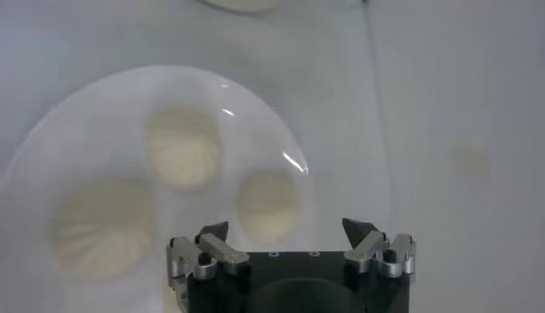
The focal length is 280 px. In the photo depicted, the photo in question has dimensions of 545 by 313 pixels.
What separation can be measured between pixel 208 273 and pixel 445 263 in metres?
0.452

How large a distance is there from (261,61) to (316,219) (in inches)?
9.86

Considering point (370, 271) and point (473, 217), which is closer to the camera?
point (370, 271)

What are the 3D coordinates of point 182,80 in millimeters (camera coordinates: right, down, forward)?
(-101, -89, 306)

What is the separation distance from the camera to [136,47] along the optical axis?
0.305 m

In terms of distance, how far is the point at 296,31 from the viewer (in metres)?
0.477

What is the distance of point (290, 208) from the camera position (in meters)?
0.385

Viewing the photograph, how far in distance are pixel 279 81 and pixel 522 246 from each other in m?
0.412

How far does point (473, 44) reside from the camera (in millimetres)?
426

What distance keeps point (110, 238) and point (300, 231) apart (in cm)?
23.1

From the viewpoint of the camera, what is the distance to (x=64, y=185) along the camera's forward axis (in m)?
0.236

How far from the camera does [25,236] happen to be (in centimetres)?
21.3

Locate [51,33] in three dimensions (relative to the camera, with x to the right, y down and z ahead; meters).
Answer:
(-0.208, -0.119, 0.259)

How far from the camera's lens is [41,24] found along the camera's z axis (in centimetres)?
25.5

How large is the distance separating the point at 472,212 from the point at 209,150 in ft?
1.312

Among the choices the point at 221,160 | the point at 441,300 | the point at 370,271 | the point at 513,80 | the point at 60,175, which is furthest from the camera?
the point at 441,300

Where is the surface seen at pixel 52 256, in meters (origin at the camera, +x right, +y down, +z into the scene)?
(-0.180, 0.077, 0.225)

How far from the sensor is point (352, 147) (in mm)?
519

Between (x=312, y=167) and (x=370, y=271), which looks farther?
(x=312, y=167)

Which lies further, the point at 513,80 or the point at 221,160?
the point at 513,80

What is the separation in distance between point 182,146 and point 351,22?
0.470 meters

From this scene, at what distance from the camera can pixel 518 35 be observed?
1.272 ft

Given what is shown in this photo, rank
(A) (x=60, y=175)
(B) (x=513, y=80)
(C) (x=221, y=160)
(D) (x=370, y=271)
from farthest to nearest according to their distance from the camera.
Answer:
(B) (x=513, y=80), (C) (x=221, y=160), (A) (x=60, y=175), (D) (x=370, y=271)
